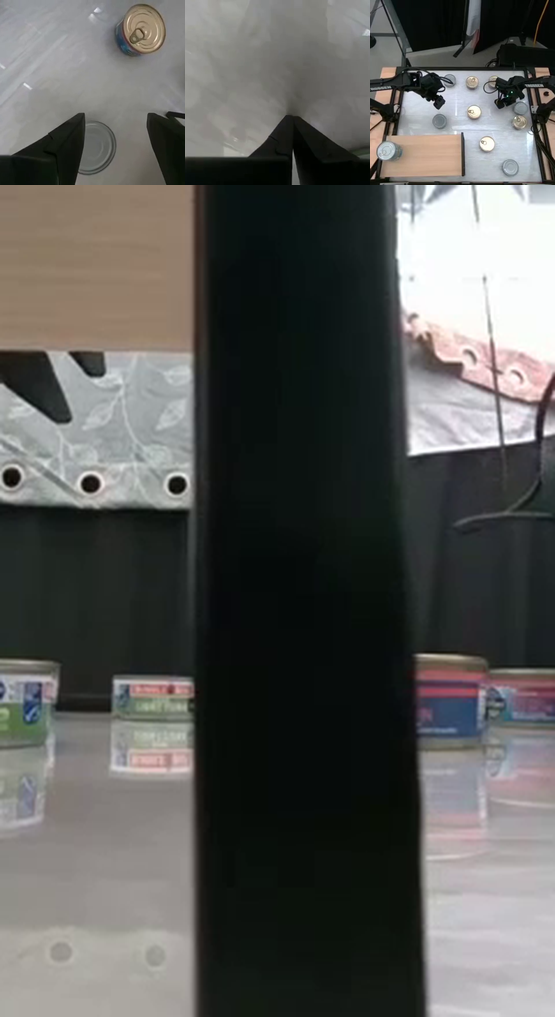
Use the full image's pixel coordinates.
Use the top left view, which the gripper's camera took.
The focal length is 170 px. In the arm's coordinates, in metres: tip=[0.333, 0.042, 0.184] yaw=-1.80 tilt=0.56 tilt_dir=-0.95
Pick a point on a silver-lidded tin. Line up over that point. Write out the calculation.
Silver-lidded tin: pixel (95, 146)
Where the gripper would land: (65, 111)
Offset right in the picture ≈ 0.044 m
Offset up in the picture ≈ -0.056 m
Picture right, in the arm's axes = (cos(yaw), sin(yaw)) = (cos(-1.80), sin(-1.80)) = (-0.227, -0.974)
Picture up, in the arm's axes = (-sin(yaw), cos(yaw)) = (0.974, -0.227)
Move = offset right · picture right + offset up · picture up = 0.044 · (-0.227, -0.974) + (-0.056) · (0.974, -0.227) = (-0.065, -0.030) m
Target = tip + move = (0.333, 0.042) + (-0.065, -0.030) = (0.268, 0.012) m
Distance to move = √((-0.065)² + (-0.030)²) = 0.072 m
Lined up to begin with (within 0.02 m)? 0.072 ≥ 0.02, so no
